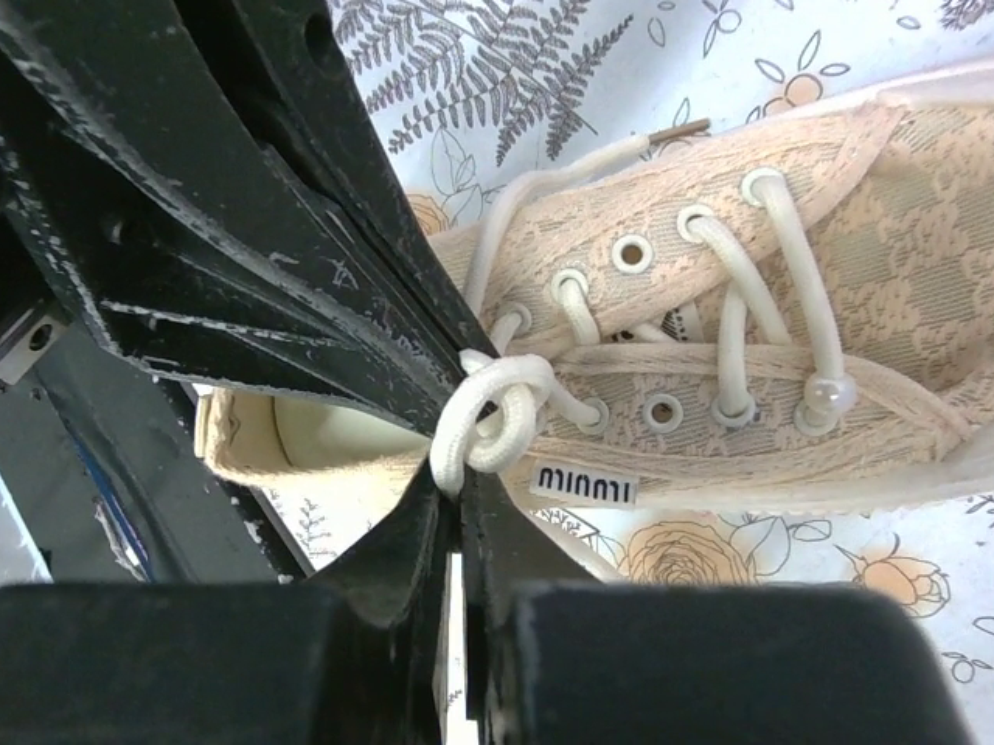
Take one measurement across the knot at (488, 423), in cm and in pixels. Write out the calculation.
Real span: about 1.8 cm
Opposite edges: (443, 409), (532, 438)
Apparent span = sqrt((532 - 443)^2 + (438 - 409)^2) = 94 px
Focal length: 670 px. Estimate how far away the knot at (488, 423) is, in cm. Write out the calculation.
Distance from the camera = focal length * real span / apparent span = 670 * 1.8 / 94 = 12.8 cm
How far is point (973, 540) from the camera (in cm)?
16.9
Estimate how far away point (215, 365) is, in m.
0.143
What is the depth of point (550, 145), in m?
0.222
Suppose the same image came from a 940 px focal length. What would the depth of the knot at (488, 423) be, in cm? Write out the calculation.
Distance from the camera = focal length * real span / apparent span = 940 * 1.8 / 94 = 18.0 cm
